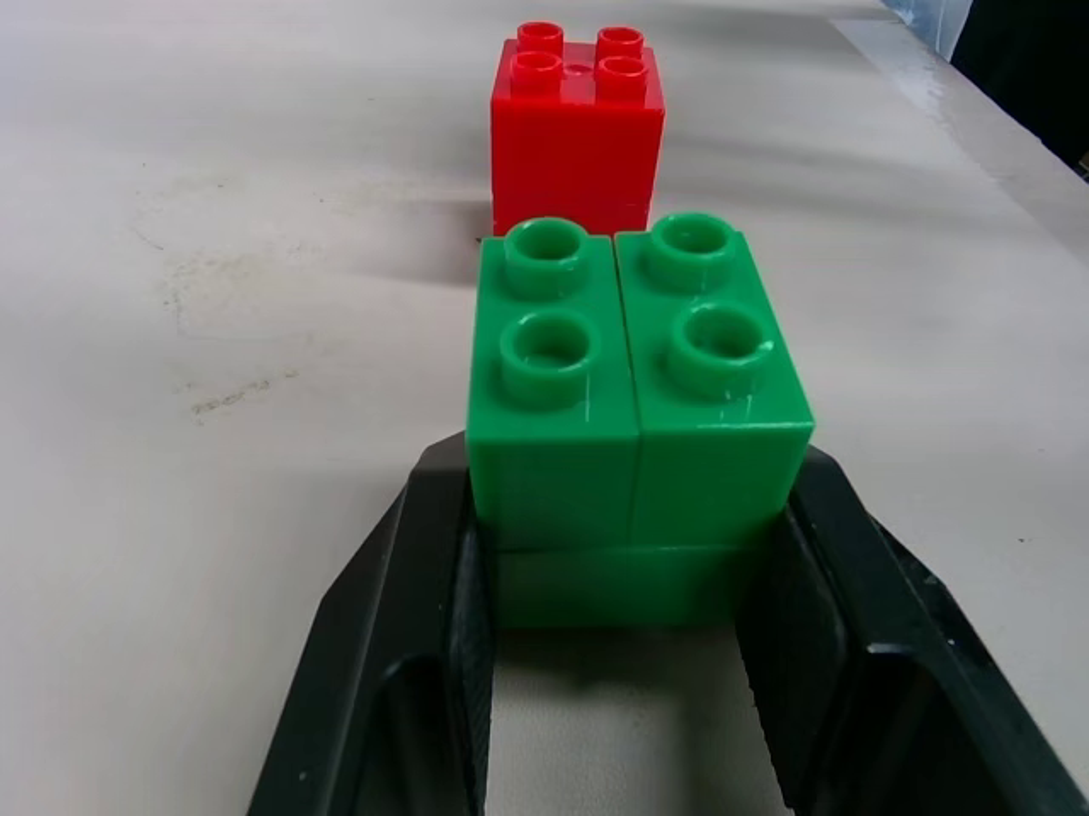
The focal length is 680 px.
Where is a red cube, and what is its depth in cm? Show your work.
Position in the image: (575, 128)
Edge pixels: (490, 129), (662, 129)
Span in pixels = 662 − 490 = 172 px
Physical span ≈ 3.1 cm
Distance from the camera = focal length × physical span / span in pixels = 680 × 3.1 / 172 = 12.3 cm
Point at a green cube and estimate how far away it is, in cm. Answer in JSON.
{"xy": [635, 390], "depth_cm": 6.8}
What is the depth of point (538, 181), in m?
0.131
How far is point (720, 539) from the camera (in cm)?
7.5
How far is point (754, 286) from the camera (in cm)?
8.1
